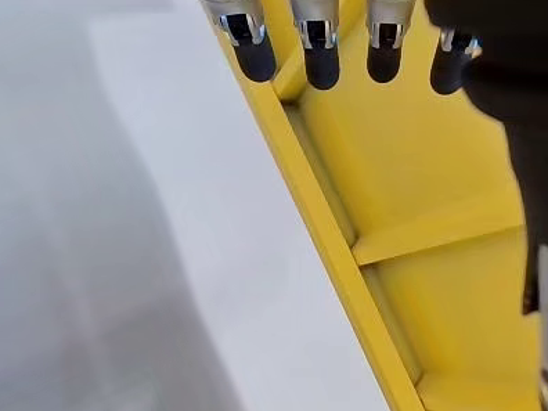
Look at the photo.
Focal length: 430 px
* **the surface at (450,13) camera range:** 5.9 cm.
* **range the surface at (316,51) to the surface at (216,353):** 46.4 cm.
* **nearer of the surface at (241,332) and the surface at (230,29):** The surface at (230,29).
